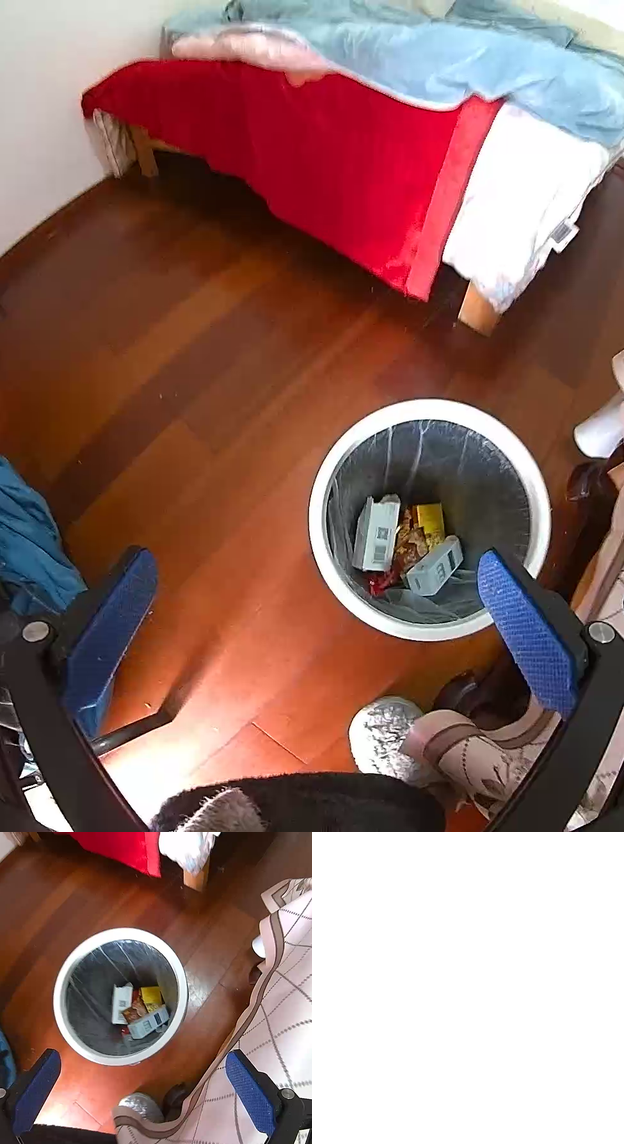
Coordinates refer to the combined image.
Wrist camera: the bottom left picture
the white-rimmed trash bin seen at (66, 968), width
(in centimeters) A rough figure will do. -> 25 centimeters.
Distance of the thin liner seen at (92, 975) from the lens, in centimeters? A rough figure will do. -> 45 centimeters.
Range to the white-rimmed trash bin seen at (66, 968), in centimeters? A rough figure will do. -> 38 centimeters.
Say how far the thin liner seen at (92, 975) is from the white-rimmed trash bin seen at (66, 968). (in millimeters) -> 80 millimeters.
